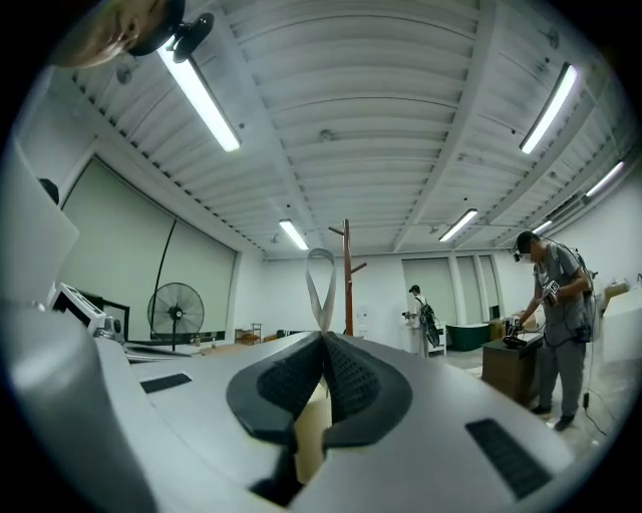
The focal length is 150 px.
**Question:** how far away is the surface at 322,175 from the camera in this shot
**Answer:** Approx. 2.33 meters.

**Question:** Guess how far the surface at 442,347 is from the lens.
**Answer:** Approx. 3.25 meters.

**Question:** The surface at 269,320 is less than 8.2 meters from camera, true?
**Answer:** Yes.

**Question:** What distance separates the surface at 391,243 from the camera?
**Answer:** Approx. 4.77 meters.

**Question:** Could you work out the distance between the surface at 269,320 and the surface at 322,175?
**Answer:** Approx. 4.86 meters.

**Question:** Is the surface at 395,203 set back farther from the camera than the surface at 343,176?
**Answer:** Yes.

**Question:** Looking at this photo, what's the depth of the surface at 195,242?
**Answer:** Approx. 3.13 meters.

